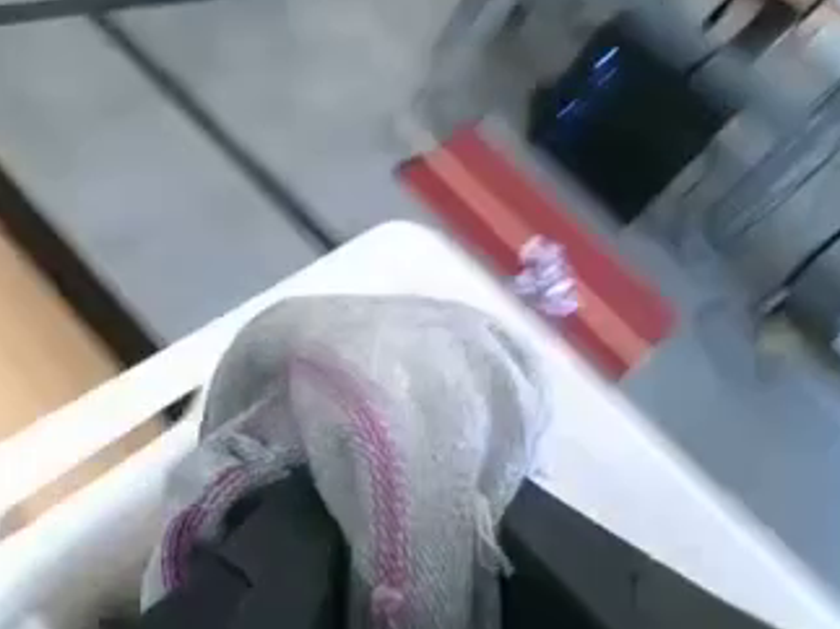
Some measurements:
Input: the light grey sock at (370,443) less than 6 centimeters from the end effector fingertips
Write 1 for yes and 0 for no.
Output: 1
